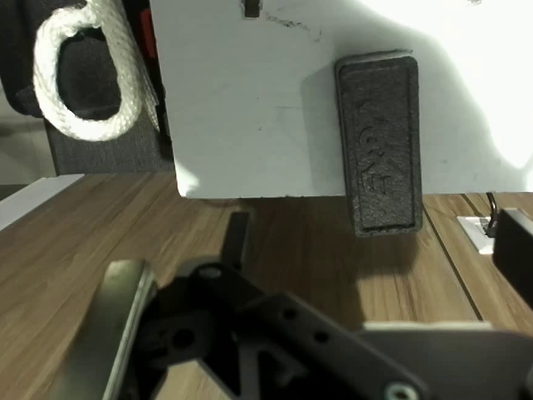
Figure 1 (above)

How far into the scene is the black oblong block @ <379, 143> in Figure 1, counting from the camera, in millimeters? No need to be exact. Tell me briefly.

304 mm.

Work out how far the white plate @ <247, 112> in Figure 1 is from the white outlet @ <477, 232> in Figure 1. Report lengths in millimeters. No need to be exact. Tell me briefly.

Close to 667 mm.

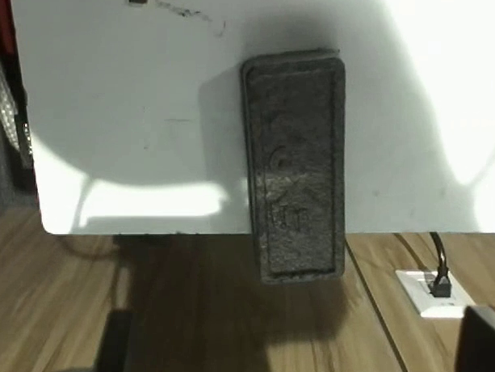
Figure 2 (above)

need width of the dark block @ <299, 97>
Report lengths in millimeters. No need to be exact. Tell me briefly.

Maybe 53 mm.

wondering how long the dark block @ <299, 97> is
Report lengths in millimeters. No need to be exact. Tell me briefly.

130 mm end to end.

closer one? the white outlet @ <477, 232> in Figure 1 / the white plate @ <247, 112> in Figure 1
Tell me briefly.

The white plate, by the look of it.

